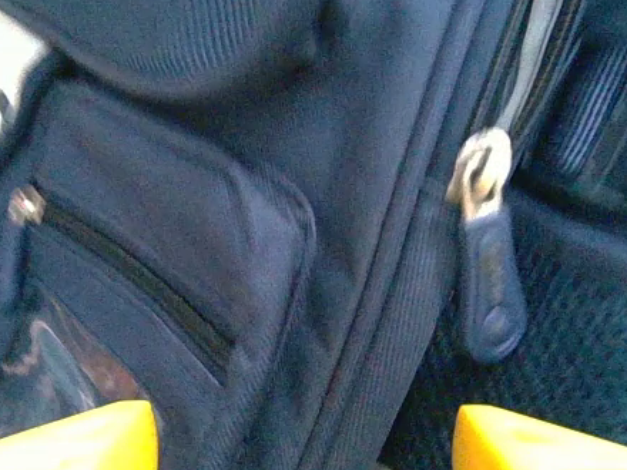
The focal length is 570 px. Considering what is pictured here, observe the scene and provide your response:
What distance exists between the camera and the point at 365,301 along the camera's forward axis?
0.113 m

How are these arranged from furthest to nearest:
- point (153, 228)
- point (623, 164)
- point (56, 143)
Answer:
point (56, 143) > point (153, 228) > point (623, 164)

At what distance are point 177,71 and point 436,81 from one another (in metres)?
0.056

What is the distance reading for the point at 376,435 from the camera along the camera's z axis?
11.5cm

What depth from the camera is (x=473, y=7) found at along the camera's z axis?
0.103 metres

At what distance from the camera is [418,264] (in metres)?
0.110

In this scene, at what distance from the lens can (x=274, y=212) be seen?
0.118 meters

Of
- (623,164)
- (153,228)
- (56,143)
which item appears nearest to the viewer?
(623,164)

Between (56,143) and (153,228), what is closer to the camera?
(153,228)

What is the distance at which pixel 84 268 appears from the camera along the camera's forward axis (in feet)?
0.516

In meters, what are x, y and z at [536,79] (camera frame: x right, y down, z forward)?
(0.042, -0.029, 0.107)

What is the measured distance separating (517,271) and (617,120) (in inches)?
1.30

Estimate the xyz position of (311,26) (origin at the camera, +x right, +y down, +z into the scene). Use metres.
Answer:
(0.000, -0.041, 0.111)

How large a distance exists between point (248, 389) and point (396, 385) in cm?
3.0

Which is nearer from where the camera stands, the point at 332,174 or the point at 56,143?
the point at 332,174

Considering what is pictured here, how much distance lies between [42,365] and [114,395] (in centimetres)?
3.9

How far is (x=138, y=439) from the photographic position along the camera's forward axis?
0.083m

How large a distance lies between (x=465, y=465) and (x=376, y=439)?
0.090 feet

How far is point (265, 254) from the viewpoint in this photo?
116mm

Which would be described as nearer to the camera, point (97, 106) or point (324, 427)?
point (324, 427)

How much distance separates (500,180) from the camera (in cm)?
10.4

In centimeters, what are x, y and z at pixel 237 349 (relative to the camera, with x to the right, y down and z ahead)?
(-1.6, 2.4, 11.9)

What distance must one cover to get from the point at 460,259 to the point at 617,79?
44 millimetres
